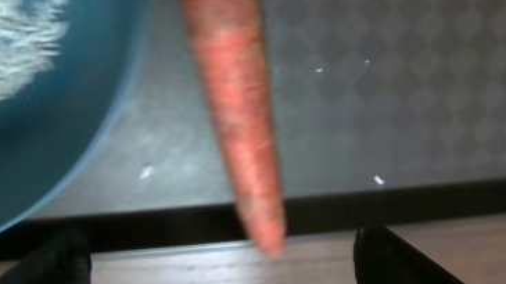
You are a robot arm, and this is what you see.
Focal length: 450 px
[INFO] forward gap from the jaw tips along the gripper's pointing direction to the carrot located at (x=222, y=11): 83 mm.
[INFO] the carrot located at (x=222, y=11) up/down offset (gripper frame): 28 mm up.
